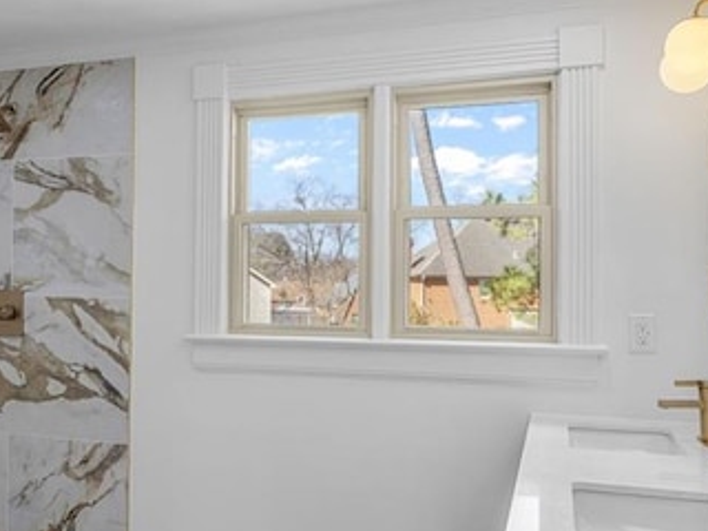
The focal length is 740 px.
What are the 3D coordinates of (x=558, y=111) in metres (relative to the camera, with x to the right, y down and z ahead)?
(0.68, -0.52, 2.68)

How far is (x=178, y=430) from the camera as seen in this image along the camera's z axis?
2.91m

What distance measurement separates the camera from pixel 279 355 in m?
2.83

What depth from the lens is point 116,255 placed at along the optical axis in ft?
9.90

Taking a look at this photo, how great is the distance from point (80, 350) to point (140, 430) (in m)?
0.43

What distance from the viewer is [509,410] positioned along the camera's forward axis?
2.64m

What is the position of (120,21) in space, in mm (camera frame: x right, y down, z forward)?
(-906, -943, 2822)

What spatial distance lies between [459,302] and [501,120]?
2.23 feet

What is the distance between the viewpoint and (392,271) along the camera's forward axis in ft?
9.29

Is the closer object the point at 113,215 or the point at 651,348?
the point at 651,348

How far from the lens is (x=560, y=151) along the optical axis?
8.72 ft

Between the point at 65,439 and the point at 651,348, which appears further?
the point at 65,439

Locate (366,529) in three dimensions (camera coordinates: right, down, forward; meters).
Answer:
(0.04, 0.98, 2.72)

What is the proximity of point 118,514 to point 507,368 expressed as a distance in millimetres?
1672

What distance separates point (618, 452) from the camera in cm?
205

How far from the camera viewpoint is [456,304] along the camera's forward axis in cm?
280

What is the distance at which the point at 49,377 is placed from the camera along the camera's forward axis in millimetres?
3063

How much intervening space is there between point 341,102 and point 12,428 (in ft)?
6.49

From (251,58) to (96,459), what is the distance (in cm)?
176

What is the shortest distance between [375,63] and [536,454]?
1539mm

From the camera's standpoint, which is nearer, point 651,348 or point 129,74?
point 651,348
